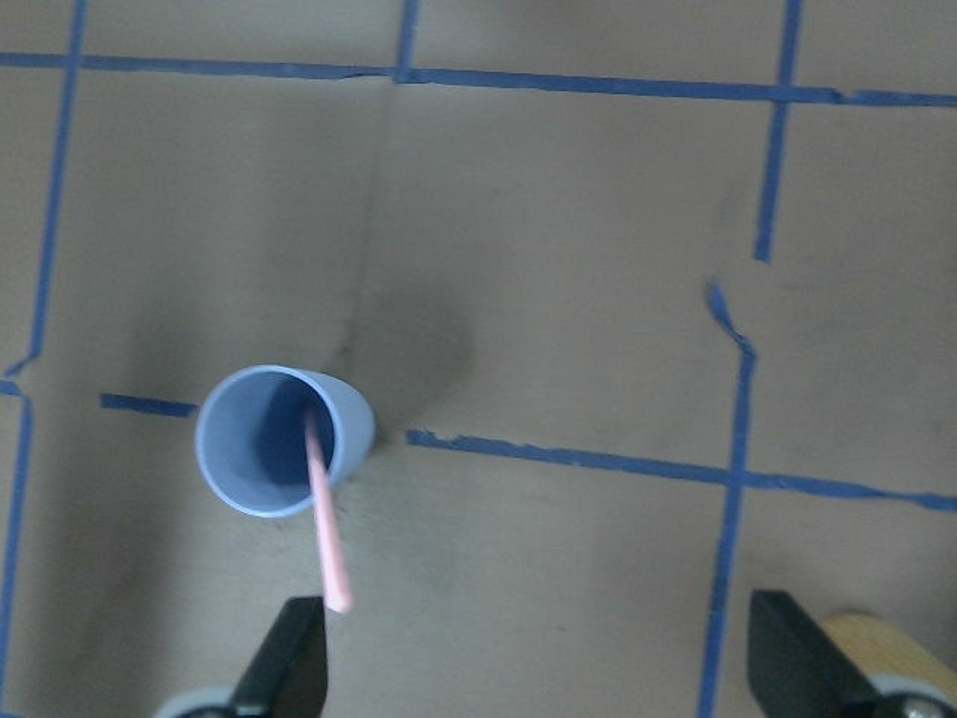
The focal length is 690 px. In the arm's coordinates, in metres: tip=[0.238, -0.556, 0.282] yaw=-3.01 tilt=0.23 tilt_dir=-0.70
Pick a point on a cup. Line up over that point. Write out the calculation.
Cup: at (250, 430)
Going straight down, the gripper lands at: (574, 484)
Error right in the image ≈ -0.186 m
Error up in the image ≈ 0.039 m
Image right, in the arm's axes = (cos(yaw), sin(yaw)) = (cos(-3.01), sin(-3.01)) = (-0.991, -0.131)
Image up, in the arm's axes = (-sin(yaw), cos(yaw)) = (0.131, -0.991)
Move = error right × image right + error up × image up = -0.186 × (-0.991, -0.131) + 0.039 × (0.131, -0.991) = (0.189, -0.014) m
Goal = tip + move = (0.238, -0.556) + (0.189, -0.014) = (0.427, -0.570) m
Distance to move = √(0.189² + (-0.014)²) = 0.190 m
Already lined up (within 0.02 m)? 0.190 ≥ 0.02, so no
